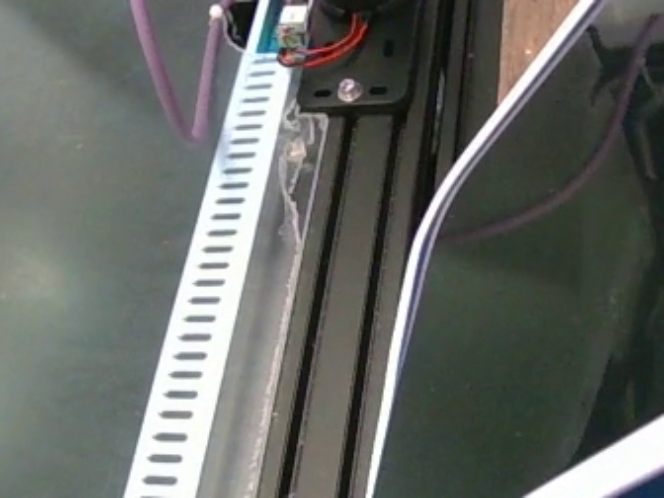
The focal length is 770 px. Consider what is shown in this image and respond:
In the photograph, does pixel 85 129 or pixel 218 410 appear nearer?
pixel 218 410

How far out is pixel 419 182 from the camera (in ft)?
1.45

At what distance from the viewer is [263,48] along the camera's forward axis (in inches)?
20.89

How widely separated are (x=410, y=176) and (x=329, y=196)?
0.157 ft

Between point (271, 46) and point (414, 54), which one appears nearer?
point (414, 54)

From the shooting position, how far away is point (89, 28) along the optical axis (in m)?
0.59

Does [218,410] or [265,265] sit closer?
[218,410]

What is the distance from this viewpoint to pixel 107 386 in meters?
0.42

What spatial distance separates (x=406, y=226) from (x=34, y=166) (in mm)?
258

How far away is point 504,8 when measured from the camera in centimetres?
49.2

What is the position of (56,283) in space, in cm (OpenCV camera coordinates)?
(-16.0, 2.1, 47.2)

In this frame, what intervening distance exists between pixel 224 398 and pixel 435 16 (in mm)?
275

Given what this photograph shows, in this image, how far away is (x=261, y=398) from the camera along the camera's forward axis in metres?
0.40

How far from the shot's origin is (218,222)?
0.46 metres

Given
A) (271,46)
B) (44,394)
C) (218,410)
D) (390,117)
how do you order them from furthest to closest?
(271,46)
(390,117)
(44,394)
(218,410)

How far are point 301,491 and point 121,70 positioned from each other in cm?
33.1

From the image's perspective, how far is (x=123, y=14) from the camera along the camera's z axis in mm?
588

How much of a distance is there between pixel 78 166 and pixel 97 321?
0.12m

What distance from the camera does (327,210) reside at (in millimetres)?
444

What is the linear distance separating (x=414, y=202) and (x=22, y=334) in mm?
235

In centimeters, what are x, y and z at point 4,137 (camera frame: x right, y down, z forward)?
(-21.8, -7.4, 55.2)

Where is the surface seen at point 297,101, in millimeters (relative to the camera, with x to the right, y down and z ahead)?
(-20, -90, 485)

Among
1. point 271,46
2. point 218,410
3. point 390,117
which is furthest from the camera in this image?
point 271,46
